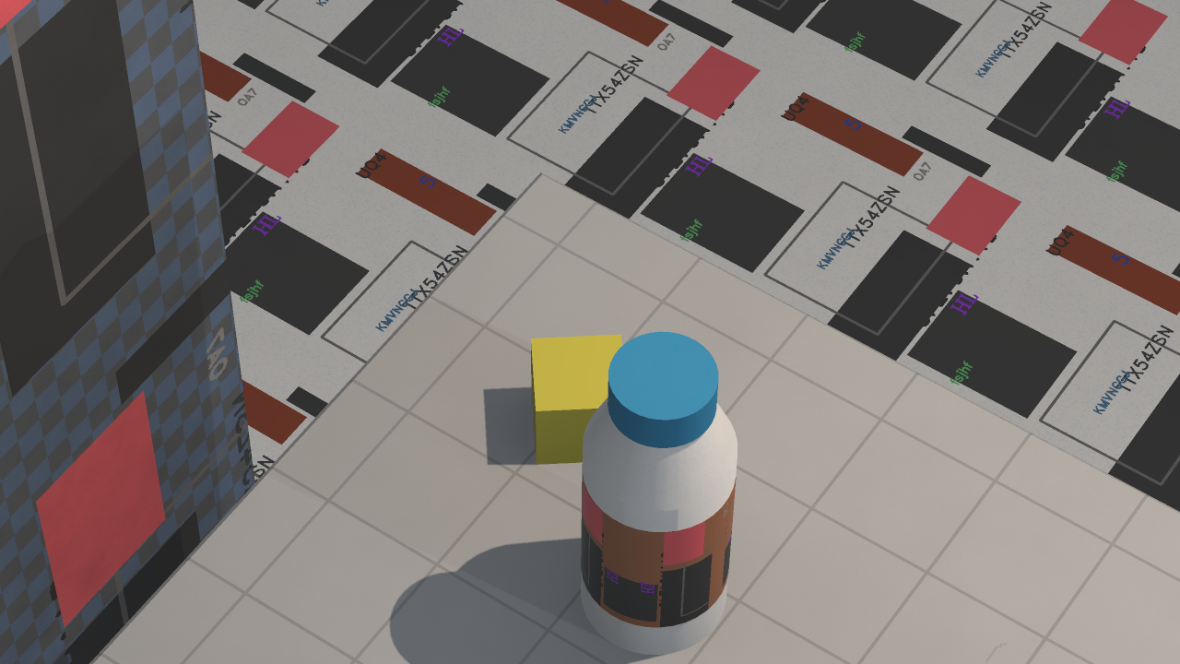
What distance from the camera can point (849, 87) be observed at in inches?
91.28

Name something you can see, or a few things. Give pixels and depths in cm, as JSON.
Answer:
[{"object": "block", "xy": [568, 392], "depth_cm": 96.3}]

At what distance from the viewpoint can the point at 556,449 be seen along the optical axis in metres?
0.975

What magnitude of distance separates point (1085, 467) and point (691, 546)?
151 mm

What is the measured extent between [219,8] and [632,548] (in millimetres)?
1521

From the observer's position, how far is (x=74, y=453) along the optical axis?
1213 mm

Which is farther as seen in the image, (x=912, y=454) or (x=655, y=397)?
(x=912, y=454)

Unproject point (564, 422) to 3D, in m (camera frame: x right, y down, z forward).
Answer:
(-0.008, 0.027, 0.964)

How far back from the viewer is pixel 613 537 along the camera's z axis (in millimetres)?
897

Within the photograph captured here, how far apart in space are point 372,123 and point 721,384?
131.9cm

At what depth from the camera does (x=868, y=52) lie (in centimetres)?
234.0

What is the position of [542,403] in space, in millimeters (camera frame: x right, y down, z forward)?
(-14, 21, 960)

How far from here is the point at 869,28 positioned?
235.4 cm

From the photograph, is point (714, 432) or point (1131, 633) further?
point (1131, 633)

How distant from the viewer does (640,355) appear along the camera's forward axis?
34.28 inches

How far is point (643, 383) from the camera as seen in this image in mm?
865

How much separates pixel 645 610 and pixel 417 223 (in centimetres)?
133.3

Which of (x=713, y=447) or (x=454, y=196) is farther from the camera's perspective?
(x=454, y=196)
